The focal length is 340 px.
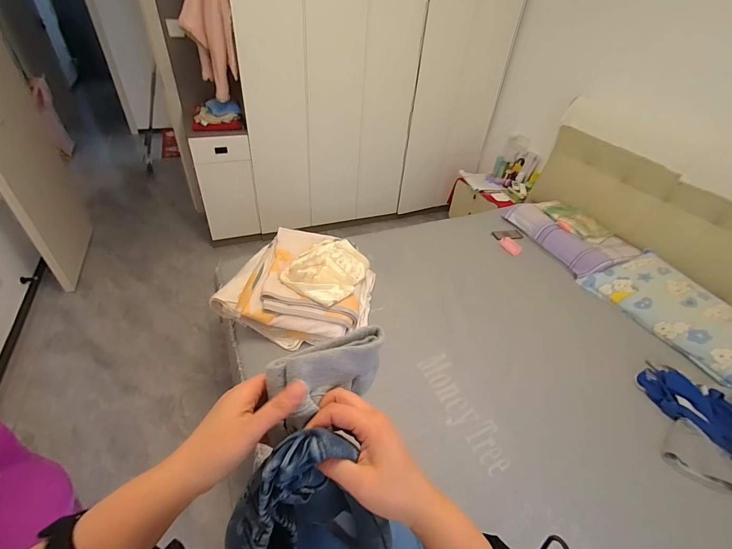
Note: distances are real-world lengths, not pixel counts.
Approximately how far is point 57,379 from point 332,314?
4.345 feet

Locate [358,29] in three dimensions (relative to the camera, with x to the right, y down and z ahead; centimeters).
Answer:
(-4.0, -136.2, 191.3)

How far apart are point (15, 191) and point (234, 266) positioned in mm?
1048

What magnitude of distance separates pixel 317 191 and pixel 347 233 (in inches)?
14.76

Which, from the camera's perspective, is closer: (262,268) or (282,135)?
(262,268)

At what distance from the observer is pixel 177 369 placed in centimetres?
162.1

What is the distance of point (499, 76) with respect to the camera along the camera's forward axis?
2.443 meters

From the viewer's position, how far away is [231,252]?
2314 millimetres

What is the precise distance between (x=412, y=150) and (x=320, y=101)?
0.965 metres

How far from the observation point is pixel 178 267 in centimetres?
216.7

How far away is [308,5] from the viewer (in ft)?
5.813

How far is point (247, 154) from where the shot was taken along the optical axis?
81.55 inches

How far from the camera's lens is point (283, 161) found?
2177 millimetres

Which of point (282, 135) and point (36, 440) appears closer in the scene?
point (36, 440)

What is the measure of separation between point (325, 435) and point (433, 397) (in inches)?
33.73

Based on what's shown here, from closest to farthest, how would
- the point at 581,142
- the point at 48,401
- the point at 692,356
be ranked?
the point at 692,356, the point at 48,401, the point at 581,142

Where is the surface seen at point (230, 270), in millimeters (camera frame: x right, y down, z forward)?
(-582, -17, 1477)

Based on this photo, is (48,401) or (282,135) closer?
(48,401)

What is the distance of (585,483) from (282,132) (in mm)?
2128

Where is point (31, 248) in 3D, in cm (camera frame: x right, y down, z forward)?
(-171.1, -13.4, 175.9)

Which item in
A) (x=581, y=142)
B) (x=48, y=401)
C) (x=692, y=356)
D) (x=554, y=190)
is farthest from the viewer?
(x=554, y=190)

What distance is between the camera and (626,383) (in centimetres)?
117.4

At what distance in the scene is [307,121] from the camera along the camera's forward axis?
2.093 metres
